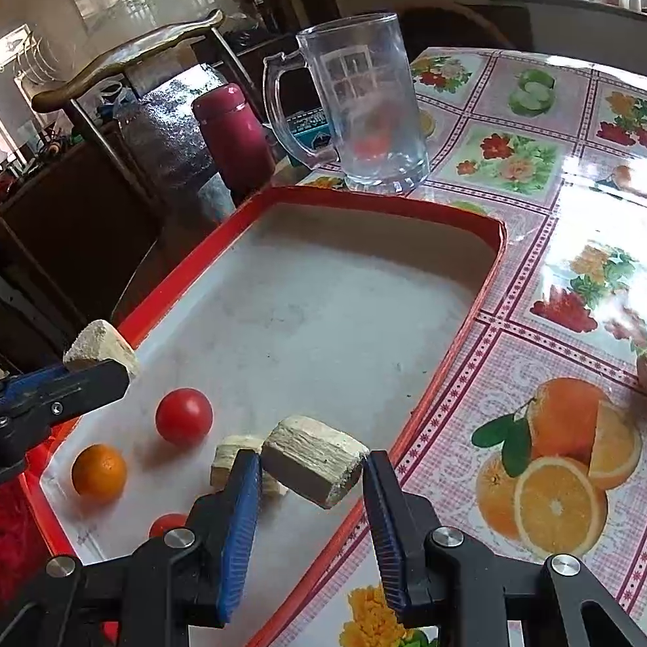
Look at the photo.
Operator: To shift a zoomed-in viewing window from the beige cut chunk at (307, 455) over to the red tomato at (184, 410), would the window move left or right?
(1) right
(2) left
Robot: 2
Operator: If the image were spun half a turn in its own plane, would the beige cut chunk lie to the right or left of the red tomato at (184, 410)?
(1) left
(2) right
Robot: 1
Operator: Which statement about distance from the camera is true: the beige cut chunk is nearer or the red tomato at (184, 410) is nearer?
(1) the beige cut chunk is nearer
(2) the red tomato is nearer
Robot: 1
